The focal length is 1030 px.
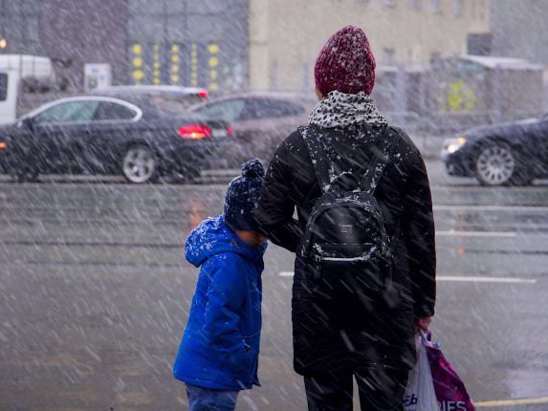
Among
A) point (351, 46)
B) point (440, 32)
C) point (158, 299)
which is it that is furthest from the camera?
point (440, 32)

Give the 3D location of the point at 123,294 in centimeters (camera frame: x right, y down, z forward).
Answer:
(-117, 70, 803)

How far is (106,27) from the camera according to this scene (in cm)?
3667

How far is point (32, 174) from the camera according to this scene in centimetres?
1818

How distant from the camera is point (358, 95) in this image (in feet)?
10.7

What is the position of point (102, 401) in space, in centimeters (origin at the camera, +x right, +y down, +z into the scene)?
(-87, 100, 526)

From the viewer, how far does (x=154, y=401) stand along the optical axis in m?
5.25

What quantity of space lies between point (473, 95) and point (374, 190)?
25603 millimetres

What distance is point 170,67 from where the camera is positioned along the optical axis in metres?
36.5

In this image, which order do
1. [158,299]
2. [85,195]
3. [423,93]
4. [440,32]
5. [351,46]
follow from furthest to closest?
1. [440,32]
2. [423,93]
3. [85,195]
4. [158,299]
5. [351,46]

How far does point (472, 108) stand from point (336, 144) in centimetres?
2557

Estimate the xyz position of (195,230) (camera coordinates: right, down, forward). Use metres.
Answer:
(-0.28, 0.09, 3.67)

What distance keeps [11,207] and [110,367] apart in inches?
340

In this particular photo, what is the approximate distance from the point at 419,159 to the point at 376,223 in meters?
0.30

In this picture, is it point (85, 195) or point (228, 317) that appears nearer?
point (228, 317)

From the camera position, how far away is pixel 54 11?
37.1m

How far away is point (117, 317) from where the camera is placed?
721 centimetres

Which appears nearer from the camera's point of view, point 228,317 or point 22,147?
point 228,317

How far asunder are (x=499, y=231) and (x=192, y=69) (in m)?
25.7

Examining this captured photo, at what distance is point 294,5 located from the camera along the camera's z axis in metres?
37.3

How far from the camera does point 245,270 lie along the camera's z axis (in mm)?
3508

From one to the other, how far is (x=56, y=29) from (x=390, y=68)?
1324 cm

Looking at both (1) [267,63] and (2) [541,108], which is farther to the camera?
(1) [267,63]
